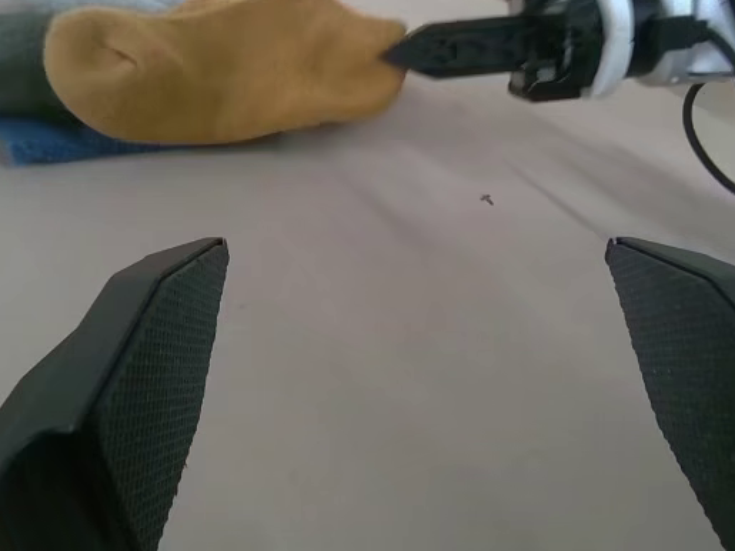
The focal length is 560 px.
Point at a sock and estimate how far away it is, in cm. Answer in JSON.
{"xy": [224, 69], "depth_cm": 29.0}
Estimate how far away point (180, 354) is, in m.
0.079
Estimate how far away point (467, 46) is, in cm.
27.3
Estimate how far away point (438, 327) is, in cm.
22.5
